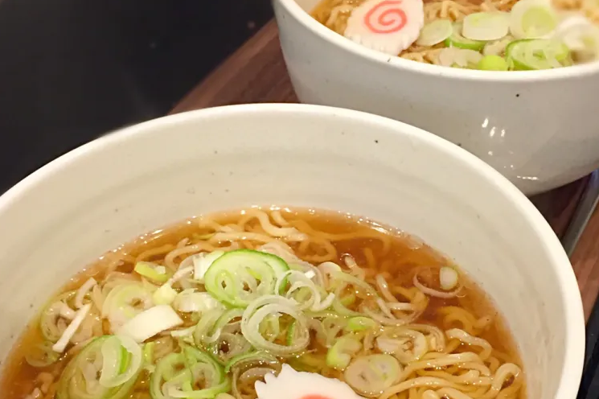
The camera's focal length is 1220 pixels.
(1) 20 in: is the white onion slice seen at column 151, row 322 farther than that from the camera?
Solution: No.
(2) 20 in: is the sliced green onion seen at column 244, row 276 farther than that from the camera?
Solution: No.
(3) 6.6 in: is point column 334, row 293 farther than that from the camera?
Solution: Yes.
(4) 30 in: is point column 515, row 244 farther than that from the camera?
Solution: No.
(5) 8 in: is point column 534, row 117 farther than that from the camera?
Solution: Yes.
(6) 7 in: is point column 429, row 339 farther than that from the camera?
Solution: Yes.
